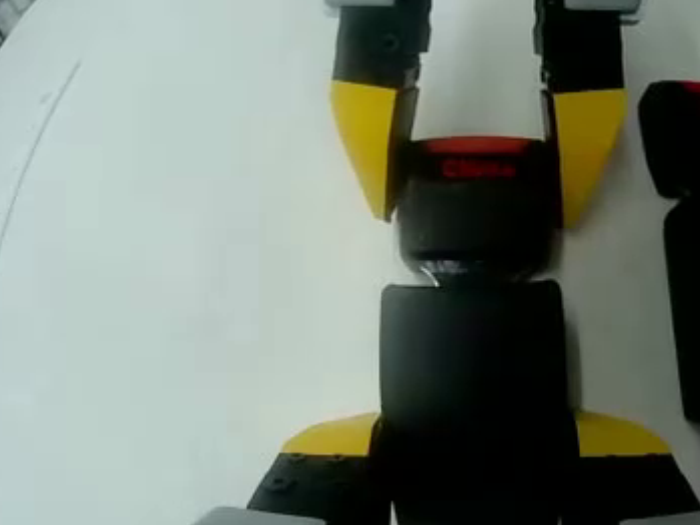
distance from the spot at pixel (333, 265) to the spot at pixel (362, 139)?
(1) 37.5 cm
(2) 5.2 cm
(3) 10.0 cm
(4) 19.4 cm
(2)
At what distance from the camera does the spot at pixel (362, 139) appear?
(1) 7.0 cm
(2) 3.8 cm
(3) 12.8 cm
(3)
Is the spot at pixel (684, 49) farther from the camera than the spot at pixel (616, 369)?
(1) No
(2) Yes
(2)
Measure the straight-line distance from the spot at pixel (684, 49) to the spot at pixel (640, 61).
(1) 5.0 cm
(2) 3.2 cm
(2)
